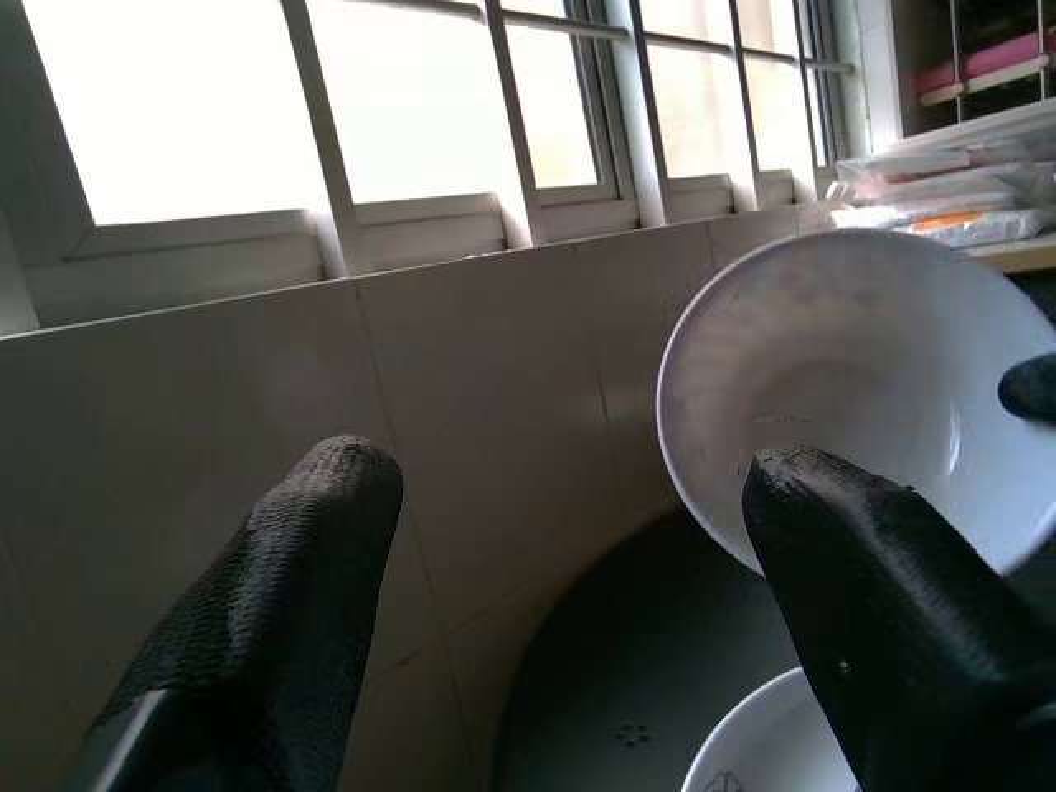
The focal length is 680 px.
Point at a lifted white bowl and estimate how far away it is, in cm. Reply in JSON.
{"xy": [842, 386], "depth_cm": 27.1}
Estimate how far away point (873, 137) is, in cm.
107.8
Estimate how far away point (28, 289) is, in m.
0.357
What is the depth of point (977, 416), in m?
0.248
